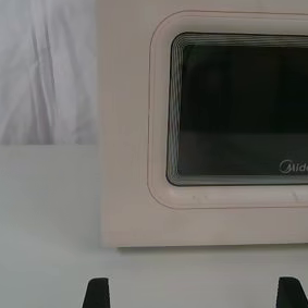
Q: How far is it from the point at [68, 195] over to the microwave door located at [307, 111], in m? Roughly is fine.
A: 0.28 metres
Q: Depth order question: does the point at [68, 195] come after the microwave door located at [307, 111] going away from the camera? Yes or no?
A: Yes
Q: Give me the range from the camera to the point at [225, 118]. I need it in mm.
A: 340 millimetres
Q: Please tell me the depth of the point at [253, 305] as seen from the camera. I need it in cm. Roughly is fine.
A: 34 centimetres
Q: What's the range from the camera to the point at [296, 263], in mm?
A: 379 millimetres
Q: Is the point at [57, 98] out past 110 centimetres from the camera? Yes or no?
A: No
